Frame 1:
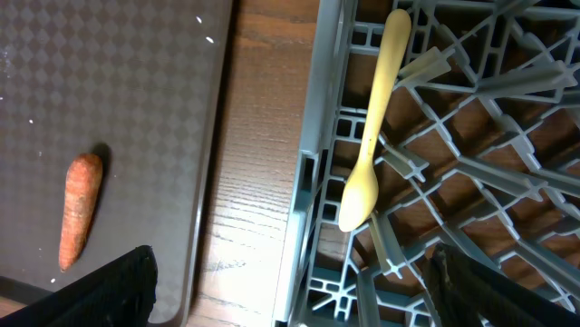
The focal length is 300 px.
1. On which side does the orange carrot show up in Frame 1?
left
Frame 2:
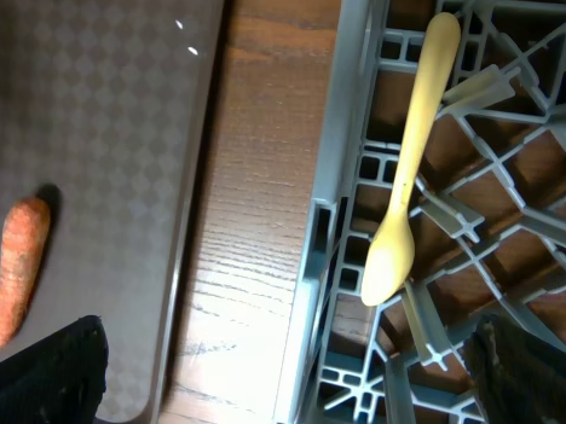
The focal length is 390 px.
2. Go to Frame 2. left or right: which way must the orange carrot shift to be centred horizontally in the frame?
right
